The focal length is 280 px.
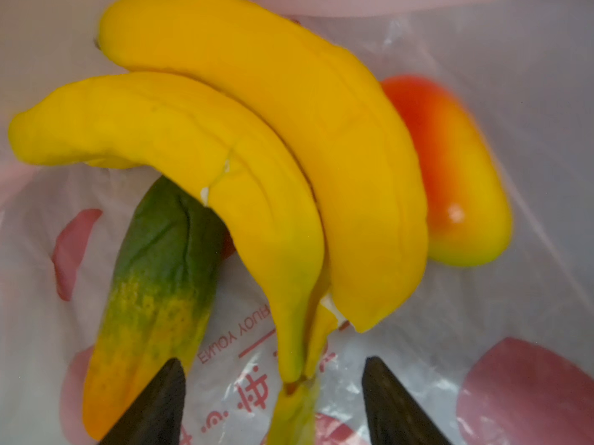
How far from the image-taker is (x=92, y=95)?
0.101m

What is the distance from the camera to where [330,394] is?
142mm

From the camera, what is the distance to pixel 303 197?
0.306 ft

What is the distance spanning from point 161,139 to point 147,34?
37mm

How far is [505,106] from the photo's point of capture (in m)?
0.145

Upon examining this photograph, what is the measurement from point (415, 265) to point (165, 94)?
0.324 feet

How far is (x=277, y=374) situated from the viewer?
148mm

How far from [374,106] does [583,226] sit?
0.116m

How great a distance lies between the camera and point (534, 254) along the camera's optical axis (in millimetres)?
134

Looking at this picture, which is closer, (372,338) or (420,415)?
(420,415)

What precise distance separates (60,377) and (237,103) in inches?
7.23

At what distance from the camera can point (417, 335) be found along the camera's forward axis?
13.9cm

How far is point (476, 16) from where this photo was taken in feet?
0.504

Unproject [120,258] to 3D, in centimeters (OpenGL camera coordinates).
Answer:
(-8.1, -1.5, -12.6)

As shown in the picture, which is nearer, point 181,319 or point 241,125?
point 241,125

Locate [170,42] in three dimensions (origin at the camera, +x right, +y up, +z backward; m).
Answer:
(-0.044, 0.059, -0.094)

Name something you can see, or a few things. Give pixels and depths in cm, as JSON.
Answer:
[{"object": "red-orange mango", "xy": [452, 175], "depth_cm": 10.9}, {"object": "plastic bag", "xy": [583, 162], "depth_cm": 13.5}]

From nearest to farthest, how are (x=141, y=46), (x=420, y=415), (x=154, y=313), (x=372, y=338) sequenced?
(x=420, y=415) → (x=141, y=46) → (x=154, y=313) → (x=372, y=338)
